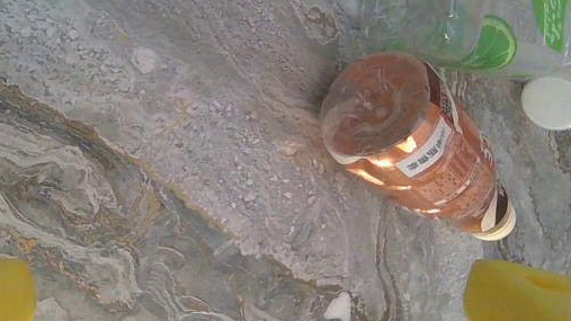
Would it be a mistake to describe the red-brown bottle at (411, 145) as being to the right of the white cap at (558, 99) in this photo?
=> Yes
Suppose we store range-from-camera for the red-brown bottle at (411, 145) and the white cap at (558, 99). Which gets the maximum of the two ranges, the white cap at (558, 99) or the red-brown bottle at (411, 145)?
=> The white cap
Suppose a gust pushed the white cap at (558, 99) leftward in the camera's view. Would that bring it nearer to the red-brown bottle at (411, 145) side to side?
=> Yes
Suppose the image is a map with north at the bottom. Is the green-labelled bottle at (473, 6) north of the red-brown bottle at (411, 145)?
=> No
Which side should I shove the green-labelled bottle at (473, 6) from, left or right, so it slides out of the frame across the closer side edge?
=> Left
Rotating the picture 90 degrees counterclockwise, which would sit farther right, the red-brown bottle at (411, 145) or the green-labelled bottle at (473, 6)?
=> The red-brown bottle
